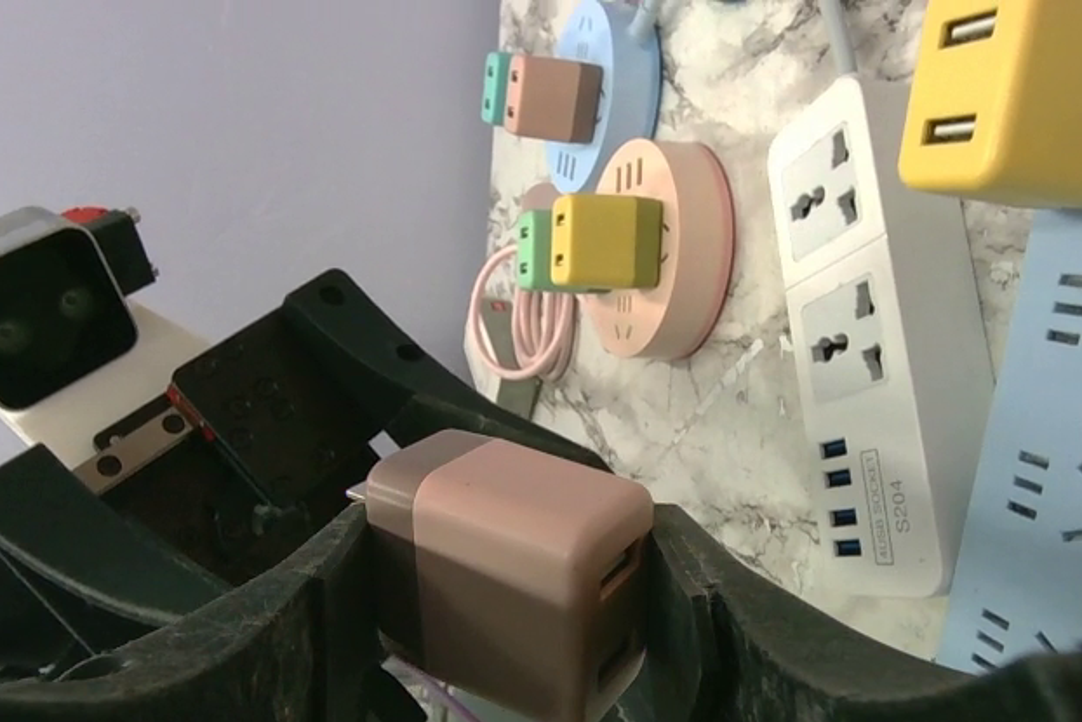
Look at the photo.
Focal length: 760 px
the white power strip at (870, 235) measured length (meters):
0.153
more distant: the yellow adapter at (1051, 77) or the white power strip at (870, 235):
white power strip
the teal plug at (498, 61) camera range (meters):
0.433
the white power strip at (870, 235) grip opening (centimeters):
5.6
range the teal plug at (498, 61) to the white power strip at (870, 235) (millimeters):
290
